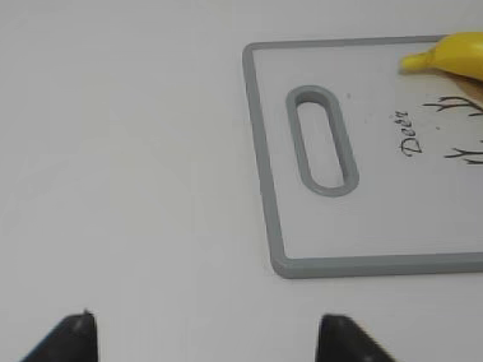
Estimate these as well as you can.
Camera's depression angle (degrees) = 49
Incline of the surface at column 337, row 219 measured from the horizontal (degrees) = 0
